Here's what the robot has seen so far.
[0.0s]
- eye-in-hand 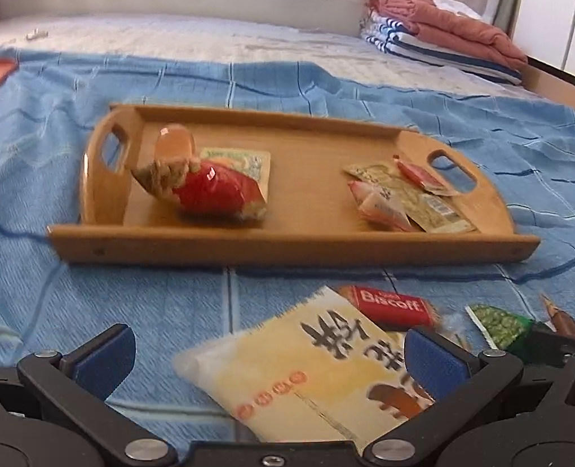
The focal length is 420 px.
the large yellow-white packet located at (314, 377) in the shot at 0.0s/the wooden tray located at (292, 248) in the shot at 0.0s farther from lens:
the wooden tray
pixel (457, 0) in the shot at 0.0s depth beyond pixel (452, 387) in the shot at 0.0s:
1442 millimetres
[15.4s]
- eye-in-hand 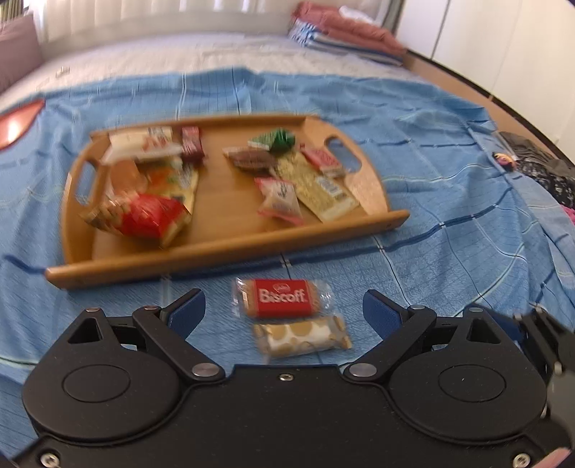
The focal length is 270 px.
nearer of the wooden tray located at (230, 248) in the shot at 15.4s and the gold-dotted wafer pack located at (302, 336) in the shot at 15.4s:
the gold-dotted wafer pack
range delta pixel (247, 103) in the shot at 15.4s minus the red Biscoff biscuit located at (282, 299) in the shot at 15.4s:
234 millimetres
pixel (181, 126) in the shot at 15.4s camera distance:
354 millimetres
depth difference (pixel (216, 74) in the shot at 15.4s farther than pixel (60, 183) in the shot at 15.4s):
264 millimetres
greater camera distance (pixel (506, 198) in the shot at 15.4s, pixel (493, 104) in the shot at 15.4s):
pixel (493, 104) in the shot at 15.4s
